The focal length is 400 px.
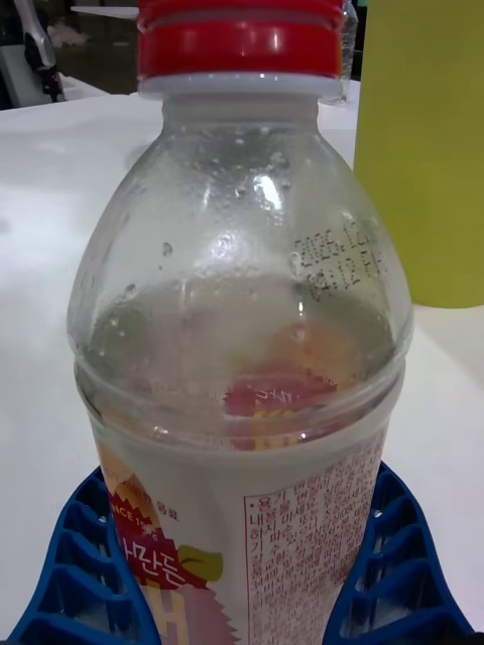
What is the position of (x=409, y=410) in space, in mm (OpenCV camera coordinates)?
(115, 57, 264)

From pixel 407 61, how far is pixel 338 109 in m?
0.703

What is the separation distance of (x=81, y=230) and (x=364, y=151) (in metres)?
0.313

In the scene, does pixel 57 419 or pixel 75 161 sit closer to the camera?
pixel 57 419

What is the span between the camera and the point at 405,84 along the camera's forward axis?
25.8 cm

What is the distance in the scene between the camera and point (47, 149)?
661 millimetres

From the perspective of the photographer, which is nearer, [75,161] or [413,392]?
[413,392]

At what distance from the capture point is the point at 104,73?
4126 mm

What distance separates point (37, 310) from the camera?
34.2 centimetres

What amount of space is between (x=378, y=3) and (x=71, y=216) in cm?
37.7

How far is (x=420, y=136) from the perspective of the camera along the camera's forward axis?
10.53 inches

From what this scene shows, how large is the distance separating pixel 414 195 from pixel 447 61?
85 mm

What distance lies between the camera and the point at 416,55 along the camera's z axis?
0.799 feet

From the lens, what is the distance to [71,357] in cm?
30.1

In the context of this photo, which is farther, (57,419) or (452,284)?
(452,284)

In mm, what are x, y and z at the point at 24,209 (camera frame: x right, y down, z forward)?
(-267, -146, 492)

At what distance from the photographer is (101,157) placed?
62.8 cm
